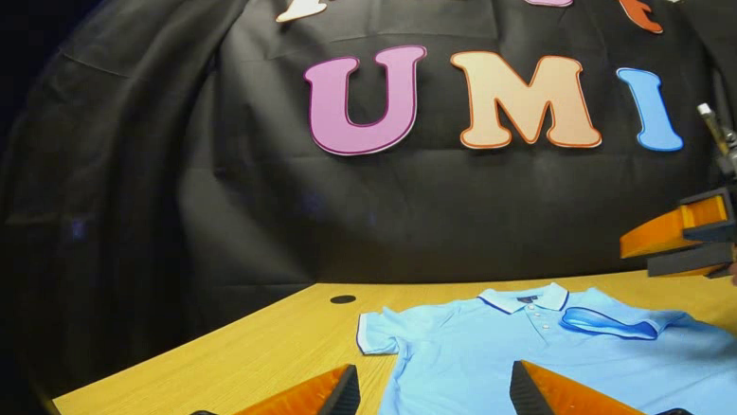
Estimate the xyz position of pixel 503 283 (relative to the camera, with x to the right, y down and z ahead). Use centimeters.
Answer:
(29.0, 18.7, 59.0)

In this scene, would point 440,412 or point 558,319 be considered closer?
point 440,412

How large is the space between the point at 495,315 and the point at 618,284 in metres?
0.300

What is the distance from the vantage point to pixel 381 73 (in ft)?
2.243

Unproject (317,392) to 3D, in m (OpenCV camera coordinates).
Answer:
(-0.026, 0.084, 0.103)

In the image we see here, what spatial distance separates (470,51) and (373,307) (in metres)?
0.689

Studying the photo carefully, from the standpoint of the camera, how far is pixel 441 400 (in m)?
0.202

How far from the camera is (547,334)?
0.287 meters

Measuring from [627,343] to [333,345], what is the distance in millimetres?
364

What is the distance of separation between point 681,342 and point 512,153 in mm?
529

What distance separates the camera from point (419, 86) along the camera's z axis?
65.6 centimetres

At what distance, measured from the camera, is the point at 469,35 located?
2.058ft

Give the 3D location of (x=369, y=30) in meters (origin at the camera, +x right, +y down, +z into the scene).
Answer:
(-0.029, -0.544, 0.696)

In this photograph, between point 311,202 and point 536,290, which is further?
point 311,202

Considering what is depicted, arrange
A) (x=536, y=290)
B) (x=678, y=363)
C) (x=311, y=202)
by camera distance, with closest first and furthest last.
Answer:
(x=678, y=363) < (x=536, y=290) < (x=311, y=202)

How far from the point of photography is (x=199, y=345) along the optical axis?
354 mm

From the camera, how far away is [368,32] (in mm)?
697

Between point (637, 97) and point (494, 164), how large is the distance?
0.450 metres

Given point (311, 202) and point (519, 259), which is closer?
point (519, 259)

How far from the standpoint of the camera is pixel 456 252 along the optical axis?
0.641 meters

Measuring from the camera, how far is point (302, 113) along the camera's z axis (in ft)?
2.428

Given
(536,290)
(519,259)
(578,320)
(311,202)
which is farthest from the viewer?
(311,202)

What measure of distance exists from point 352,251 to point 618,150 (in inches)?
27.42
